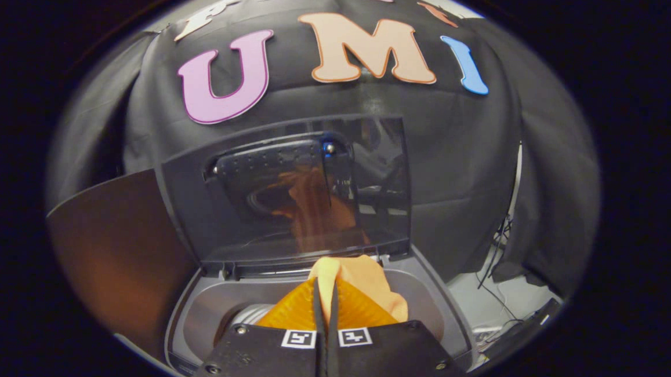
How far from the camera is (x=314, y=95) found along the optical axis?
387 mm

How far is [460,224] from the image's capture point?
1.782ft

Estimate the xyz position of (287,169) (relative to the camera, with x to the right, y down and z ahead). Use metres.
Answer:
(-0.055, -0.025, 0.214)

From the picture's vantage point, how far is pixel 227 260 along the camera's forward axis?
0.800ft

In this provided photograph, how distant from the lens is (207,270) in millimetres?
241

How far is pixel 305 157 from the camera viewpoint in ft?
0.69

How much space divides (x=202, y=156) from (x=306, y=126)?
0.463 ft

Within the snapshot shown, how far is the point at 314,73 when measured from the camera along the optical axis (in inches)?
14.29

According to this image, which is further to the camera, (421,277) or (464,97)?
(464,97)

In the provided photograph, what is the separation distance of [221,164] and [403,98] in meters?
0.44

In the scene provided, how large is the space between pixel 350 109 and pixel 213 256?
17.33 inches

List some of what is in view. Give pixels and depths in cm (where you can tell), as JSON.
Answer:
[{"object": "lid", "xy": [295, 184], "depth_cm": 22.3}, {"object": "metal drum", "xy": [251, 313], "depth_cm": 20.2}, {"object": "orange cloth", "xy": [367, 282]}, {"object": "washing machine", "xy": [196, 311], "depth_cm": 15.2}]

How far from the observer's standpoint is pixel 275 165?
0.21 m

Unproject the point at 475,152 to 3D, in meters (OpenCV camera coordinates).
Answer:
(0.442, -0.143, 0.469)

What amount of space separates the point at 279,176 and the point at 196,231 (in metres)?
0.17

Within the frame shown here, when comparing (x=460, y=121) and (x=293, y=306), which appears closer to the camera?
(x=293, y=306)

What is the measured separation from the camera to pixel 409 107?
1.363 feet
